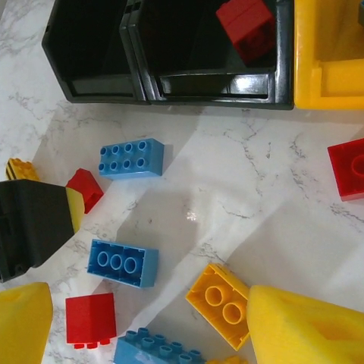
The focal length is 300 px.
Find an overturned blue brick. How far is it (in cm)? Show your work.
Pixel: (123, 262)
Opposite edges: (119, 282), (126, 244)
Span in the image = √((126 − 119)² + (282 − 244)²) = 39 px
True span ≈ 3.2 cm
Depth = focal length × true span / span in the image = 300 × 3.2 / 39 = 24.6 cm
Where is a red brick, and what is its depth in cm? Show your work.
Pixel: (91, 318)
Opposite edges: (88, 295), (91, 349)
Span in the image = √((91 − 88)² + (349 − 295)²) = 54 px
True span ≈ 4.4 cm
Depth = focal length × true span / span in the image = 300 × 4.4 / 54 = 24.4 cm
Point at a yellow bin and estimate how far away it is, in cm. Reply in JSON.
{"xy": [330, 68], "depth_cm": 16.9}
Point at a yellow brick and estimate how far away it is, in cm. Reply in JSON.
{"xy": [224, 304], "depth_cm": 20.3}
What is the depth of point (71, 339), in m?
0.258
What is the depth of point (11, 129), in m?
0.462
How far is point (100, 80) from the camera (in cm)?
29.4
